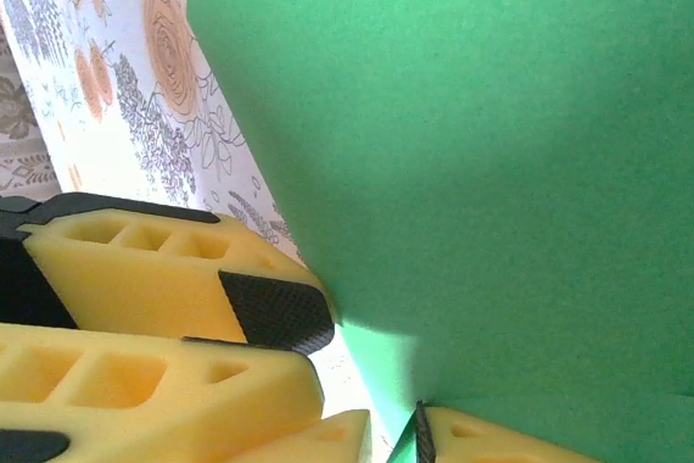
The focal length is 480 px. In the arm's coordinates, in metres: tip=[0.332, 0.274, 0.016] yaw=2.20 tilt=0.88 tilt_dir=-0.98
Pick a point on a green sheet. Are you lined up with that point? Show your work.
Green sheet: at (518, 156)
Where the gripper would land if lowered straight down: (406, 424)
Gap right in the image ≈ 0.018 m
Gap up in the image ≈ 0.055 m
Image right, in the arm's axes = (cos(yaw), sin(yaw)) = (cos(2.20), sin(2.20)) = (-0.589, 0.808)
Image up, in the arm's axes = (-sin(yaw), cos(yaw)) = (-0.808, -0.589)
Move = gap right * image right + gap up * image up = 0.018 * (-0.589, 0.808) + 0.055 * (-0.808, -0.589) = (-0.055, -0.018) m
Goal = tip + move = (0.332, 0.274) + (-0.055, -0.018) = (0.277, 0.256) m
Length of the move = sqrt((-0.055)^2 + (-0.018)^2) = 0.058 m
Lined up (within 0.02 m)? 0.058 >= 0.02, so no
